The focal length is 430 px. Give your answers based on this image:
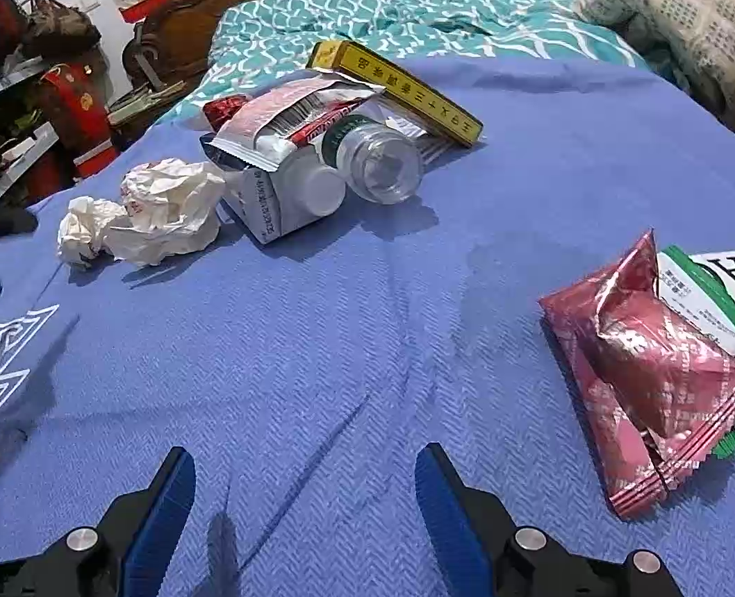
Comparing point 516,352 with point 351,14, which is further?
point 351,14

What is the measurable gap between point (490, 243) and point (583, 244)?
48 millimetres

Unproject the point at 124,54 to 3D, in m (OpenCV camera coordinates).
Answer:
(-1.172, -1.327, 1.699)

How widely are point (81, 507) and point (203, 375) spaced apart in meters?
0.078

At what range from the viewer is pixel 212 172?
0.777 feet

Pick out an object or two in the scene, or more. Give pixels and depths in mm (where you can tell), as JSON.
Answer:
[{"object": "white carton", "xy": [265, 200], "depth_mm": 213}, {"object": "red-white pouch", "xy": [296, 110], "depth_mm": 210}, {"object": "crumpled white paper wad", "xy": [158, 209], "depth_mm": 227}, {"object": "yellow box", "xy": [401, 89], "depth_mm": 255}, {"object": "blue cloth", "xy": [303, 339], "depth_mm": 174}, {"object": "clear plastic bottle", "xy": [373, 160]}]

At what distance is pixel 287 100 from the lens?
0.213m

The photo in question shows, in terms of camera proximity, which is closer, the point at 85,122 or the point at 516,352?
the point at 516,352

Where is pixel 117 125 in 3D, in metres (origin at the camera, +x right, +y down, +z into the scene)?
(-1.108, -0.849, 1.625)

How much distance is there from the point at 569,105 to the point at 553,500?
0.385 m

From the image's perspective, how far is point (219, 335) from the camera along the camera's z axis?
185 millimetres

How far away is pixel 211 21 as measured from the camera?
171.1 cm

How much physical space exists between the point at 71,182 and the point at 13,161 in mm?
492

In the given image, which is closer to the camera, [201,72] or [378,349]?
[378,349]

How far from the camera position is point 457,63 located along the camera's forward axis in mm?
456

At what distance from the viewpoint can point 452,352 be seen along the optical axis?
0.155 meters

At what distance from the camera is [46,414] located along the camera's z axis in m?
0.167

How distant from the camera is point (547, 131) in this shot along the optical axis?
31.0cm
